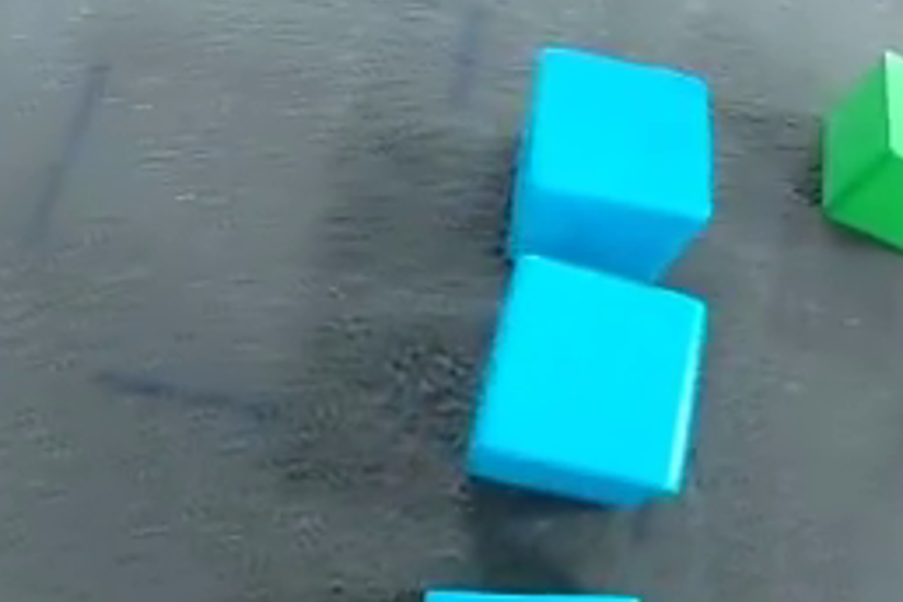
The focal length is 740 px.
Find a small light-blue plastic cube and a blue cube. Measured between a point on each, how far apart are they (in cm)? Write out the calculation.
Small light-blue plastic cube: at (596, 355), depth ≈ 10.8 cm
Blue cube: at (617, 152), depth ≈ 11.5 cm
Offset in the image plane ≈ 3.5 cm
Depth offset = 11.5 - 10.8 = 0.7 cm
Distance = sqrt(offset in the image plane^2 + depth offset^2) = sqrt(3.5^2 + 0.7^2) = 3.6 cm
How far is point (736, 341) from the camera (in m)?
0.144
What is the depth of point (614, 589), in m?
0.130
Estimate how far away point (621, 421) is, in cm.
10.6
